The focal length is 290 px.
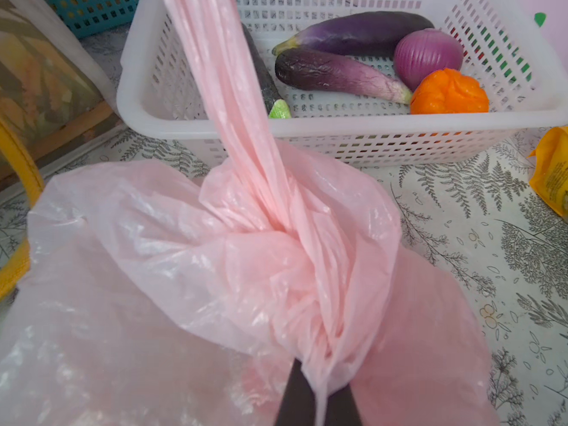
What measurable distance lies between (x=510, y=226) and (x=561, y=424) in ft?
0.493

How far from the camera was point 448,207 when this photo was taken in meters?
0.276

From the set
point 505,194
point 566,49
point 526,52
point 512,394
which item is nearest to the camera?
point 512,394

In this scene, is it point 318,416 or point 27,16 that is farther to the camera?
point 27,16

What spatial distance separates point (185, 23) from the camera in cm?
8.4

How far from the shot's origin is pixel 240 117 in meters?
0.095

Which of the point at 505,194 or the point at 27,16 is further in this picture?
the point at 505,194

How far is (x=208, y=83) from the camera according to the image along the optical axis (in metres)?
0.091

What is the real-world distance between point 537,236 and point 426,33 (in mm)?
228

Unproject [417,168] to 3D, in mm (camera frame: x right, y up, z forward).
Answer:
(145, 45, 295)

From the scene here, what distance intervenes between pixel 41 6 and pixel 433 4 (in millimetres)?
395

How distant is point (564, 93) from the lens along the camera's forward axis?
7.82 inches

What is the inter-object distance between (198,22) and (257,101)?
0.085 feet

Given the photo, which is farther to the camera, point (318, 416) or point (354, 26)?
point (354, 26)

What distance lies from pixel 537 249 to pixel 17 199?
1.615 ft

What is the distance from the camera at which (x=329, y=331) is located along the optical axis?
0.277 feet

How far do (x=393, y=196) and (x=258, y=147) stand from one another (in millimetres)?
221

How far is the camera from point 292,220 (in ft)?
0.324

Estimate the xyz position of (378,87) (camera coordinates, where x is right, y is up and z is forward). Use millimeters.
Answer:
(107, 133, 306)

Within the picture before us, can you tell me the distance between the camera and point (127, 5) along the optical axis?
37.3 cm

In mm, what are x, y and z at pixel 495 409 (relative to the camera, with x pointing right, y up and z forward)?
(160, -138, 208)

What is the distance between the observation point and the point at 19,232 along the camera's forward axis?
28.1 cm

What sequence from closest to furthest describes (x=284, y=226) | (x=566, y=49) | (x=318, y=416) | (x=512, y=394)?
(x=318, y=416) < (x=284, y=226) < (x=512, y=394) < (x=566, y=49)
